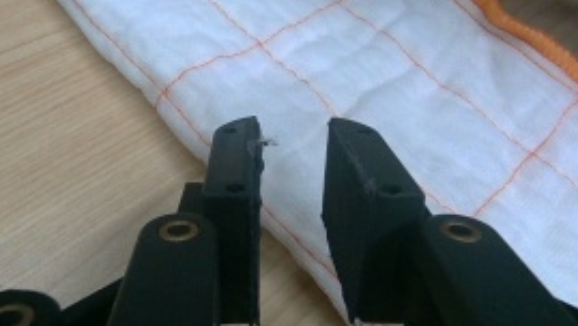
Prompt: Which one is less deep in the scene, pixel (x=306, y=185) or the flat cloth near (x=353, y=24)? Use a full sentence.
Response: Between pixel (x=306, y=185) and the flat cloth near (x=353, y=24), the lens is nearest to pixel (x=306, y=185).

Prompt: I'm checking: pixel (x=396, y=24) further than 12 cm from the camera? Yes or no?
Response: yes

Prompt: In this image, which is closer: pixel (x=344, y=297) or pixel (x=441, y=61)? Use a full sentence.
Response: Between pixel (x=344, y=297) and pixel (x=441, y=61), the one more in the foreground is pixel (x=344, y=297).

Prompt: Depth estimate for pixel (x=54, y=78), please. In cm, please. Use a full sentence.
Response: The range from the camera to pixel (x=54, y=78) is 16.3 cm.

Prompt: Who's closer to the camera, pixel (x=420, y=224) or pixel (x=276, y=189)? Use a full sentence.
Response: In the depth comparison of pixel (x=420, y=224) and pixel (x=276, y=189), the closer one is pixel (x=420, y=224).

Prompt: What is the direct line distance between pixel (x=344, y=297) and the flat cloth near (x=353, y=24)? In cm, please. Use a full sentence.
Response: The 3D distance between pixel (x=344, y=297) and the flat cloth near (x=353, y=24) comes to 13.7 cm.

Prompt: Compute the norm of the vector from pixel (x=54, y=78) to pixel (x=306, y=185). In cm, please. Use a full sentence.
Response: The 3D distance between pixel (x=54, y=78) and pixel (x=306, y=185) comes to 9.9 cm.

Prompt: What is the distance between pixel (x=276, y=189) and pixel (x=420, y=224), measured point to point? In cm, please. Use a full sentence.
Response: The Euclidean distance from pixel (x=276, y=189) to pixel (x=420, y=224) measures 7.9 cm.

